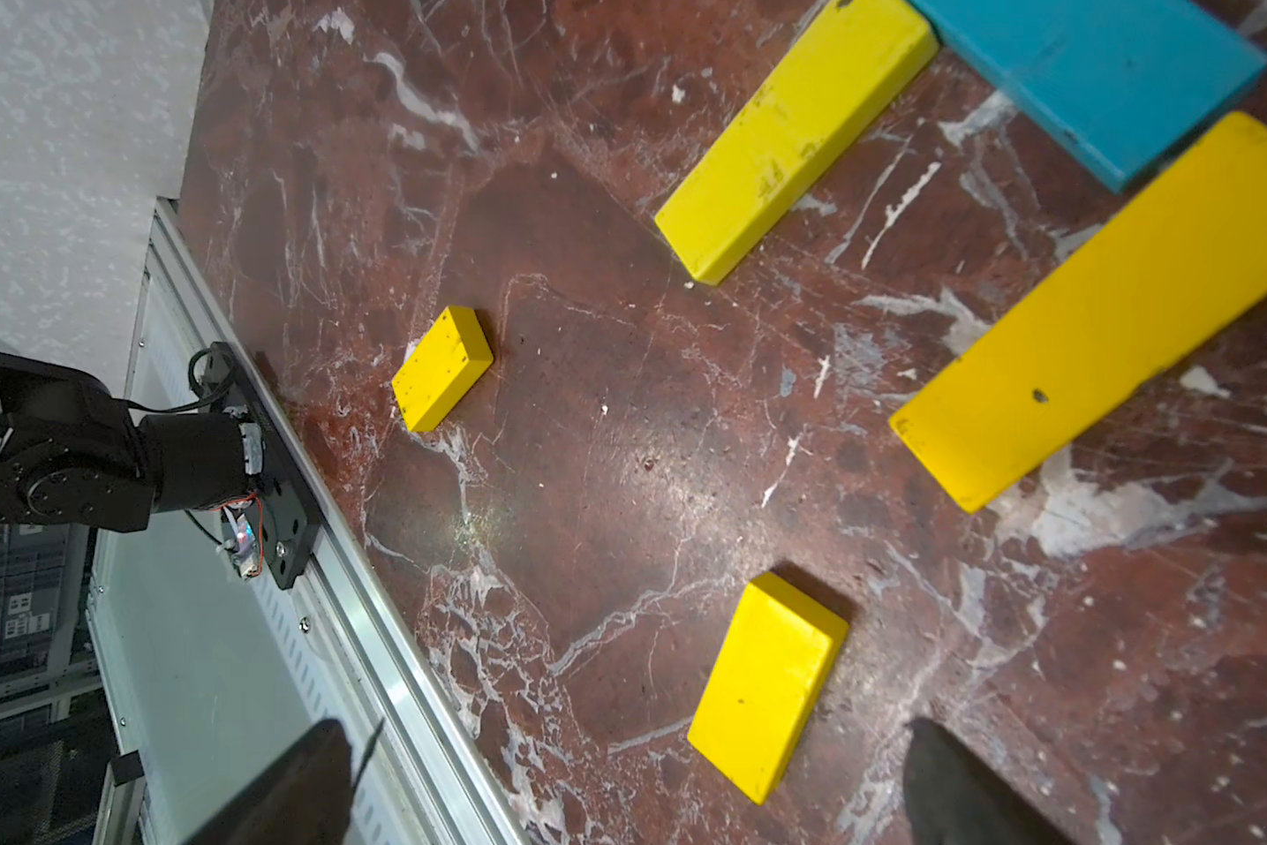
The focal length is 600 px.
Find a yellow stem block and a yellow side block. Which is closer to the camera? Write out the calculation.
Yellow stem block: at (450, 359), depth ≈ 28.1 cm
Yellow side block: at (1251, 208), depth ≈ 12.0 cm
Compare the depths: 12.0 < 28.1
Closer: yellow side block
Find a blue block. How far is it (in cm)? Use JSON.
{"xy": [1104, 54], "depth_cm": 13.4}
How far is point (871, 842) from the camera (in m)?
0.18
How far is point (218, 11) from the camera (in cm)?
48.2
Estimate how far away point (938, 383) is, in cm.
15.5
